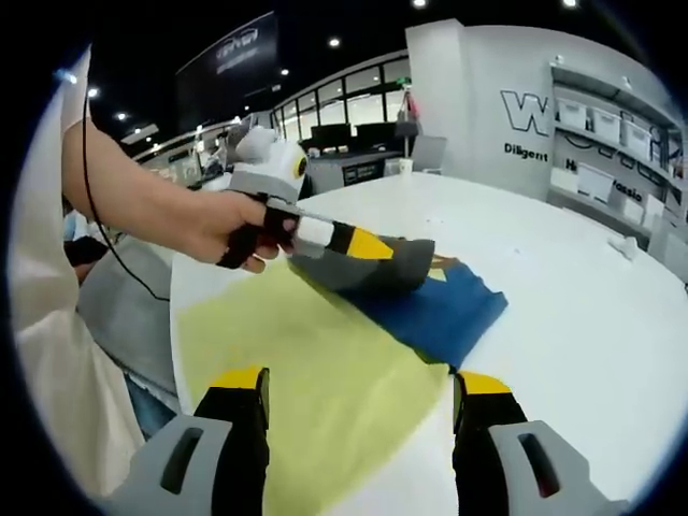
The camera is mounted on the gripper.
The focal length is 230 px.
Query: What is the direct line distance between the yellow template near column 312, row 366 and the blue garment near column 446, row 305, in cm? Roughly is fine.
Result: 19cm
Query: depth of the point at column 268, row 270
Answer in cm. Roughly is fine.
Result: 41cm
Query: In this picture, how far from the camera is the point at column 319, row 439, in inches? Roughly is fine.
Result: 6in
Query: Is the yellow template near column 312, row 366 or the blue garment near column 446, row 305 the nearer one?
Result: the yellow template
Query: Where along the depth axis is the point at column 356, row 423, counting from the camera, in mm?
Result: 172mm
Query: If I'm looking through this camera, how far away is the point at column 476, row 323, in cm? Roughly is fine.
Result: 24cm
